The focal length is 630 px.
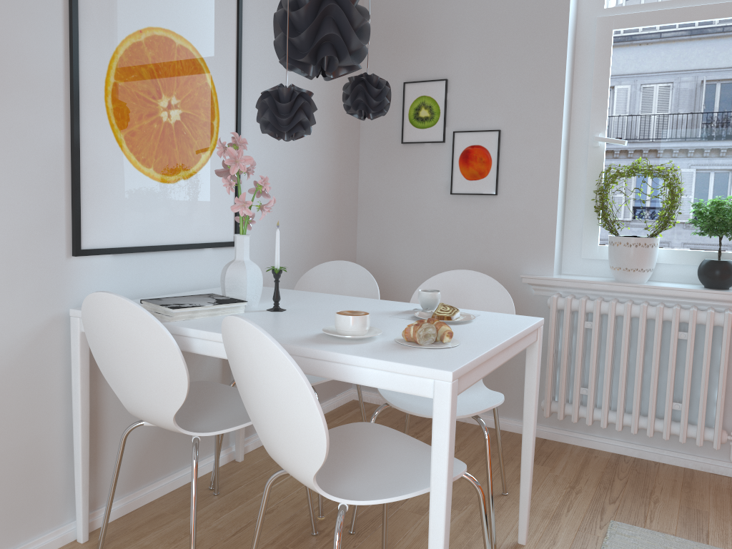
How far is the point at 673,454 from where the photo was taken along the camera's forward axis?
285cm

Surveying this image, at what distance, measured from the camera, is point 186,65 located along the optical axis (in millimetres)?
2367

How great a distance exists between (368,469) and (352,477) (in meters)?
0.06

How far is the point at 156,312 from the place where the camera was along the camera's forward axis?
6.18ft

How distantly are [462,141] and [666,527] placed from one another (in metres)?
1.93

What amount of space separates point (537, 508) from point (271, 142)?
1.88 meters

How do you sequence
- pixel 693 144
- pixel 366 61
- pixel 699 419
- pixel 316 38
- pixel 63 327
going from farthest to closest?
pixel 366 61, pixel 693 144, pixel 699 419, pixel 63 327, pixel 316 38

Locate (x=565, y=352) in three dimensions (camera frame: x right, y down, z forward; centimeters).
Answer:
(101, 39, 293)

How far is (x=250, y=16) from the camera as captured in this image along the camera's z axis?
2.67m

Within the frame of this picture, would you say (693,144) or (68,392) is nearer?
(68,392)

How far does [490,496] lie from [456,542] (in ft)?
0.82

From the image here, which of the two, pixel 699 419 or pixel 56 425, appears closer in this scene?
pixel 56 425

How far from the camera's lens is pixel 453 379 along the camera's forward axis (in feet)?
4.47

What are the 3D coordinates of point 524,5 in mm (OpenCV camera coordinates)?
(853, -1261, 3049)

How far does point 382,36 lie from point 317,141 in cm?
75

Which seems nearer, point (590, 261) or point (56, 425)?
point (56, 425)

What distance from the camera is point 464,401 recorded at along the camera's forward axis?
220cm

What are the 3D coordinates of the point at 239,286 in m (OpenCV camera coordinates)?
(-0.35, 0.06, 2.08)

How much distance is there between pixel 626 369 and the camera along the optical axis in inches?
112

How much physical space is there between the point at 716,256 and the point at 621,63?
3.28 feet

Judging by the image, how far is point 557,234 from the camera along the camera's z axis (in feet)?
10.1

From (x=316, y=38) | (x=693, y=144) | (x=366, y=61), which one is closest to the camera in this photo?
(x=316, y=38)

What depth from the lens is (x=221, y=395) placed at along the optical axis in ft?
7.13
